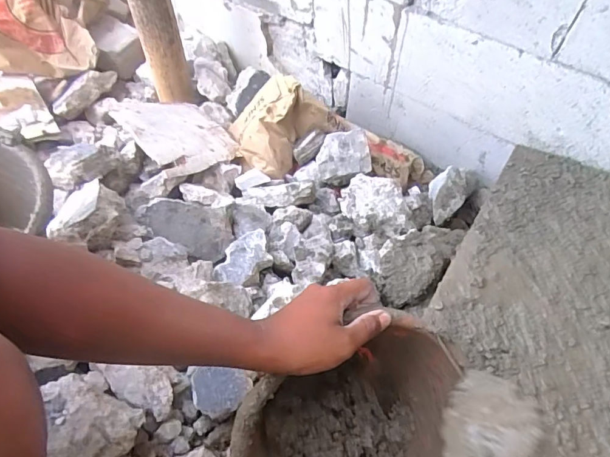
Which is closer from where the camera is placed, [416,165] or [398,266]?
[398,266]

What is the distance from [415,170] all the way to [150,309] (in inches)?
35.17

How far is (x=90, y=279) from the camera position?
1.093ft

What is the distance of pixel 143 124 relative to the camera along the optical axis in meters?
0.945

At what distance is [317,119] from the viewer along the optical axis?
1015 mm

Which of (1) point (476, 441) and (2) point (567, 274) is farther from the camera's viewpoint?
(2) point (567, 274)

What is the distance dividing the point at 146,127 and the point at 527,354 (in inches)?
31.94

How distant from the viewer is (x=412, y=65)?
3.354 ft

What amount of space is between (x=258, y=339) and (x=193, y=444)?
28.1 centimetres

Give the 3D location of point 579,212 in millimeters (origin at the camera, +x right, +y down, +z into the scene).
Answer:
(501, -30, 840)

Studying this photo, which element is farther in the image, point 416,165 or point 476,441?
point 416,165

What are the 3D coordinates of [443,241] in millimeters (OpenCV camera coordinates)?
(270, 26, 897)

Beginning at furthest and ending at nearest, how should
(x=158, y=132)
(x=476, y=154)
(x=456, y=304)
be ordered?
(x=476, y=154)
(x=158, y=132)
(x=456, y=304)

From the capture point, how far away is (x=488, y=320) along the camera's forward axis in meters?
0.698

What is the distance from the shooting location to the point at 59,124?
1.148 m

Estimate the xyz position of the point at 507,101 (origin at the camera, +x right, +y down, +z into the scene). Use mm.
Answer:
(418, -264, 949)

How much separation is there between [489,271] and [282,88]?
56.5 cm

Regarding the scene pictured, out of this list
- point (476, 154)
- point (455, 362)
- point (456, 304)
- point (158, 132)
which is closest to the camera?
point (455, 362)

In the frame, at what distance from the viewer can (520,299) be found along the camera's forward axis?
718mm

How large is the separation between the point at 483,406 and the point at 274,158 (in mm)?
736

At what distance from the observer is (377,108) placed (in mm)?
1184

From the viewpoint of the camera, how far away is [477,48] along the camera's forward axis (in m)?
0.908

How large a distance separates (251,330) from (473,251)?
0.507 m
